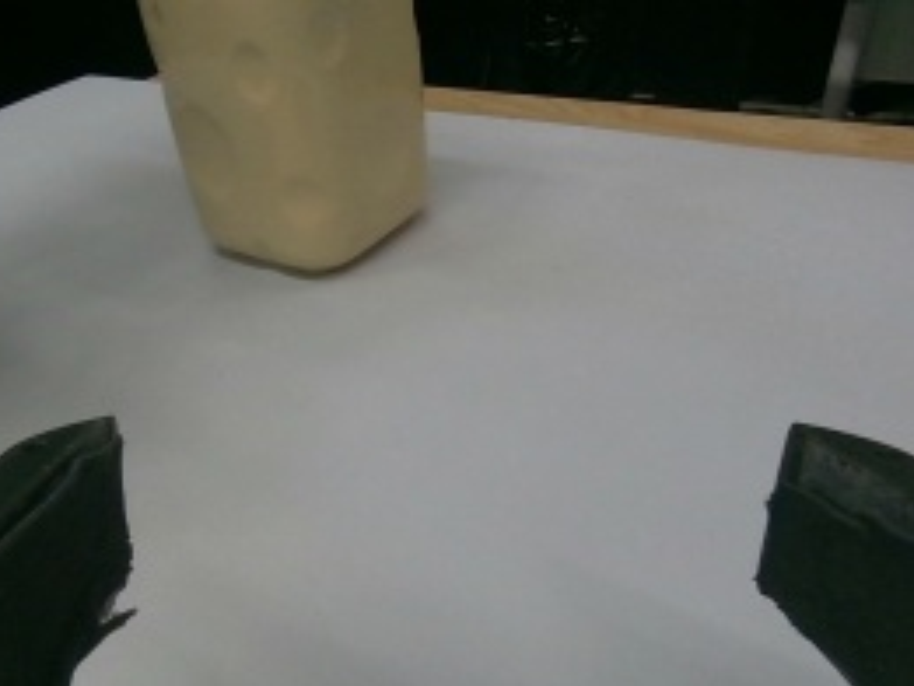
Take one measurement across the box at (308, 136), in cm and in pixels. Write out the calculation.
Real size: about 10.0 cm
Edge pixels: (176, 136), (425, 136)
Apparent size = 425 - 176 = 249 px
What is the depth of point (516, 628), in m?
0.174
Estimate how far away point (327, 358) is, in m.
0.267
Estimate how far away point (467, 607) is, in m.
0.181
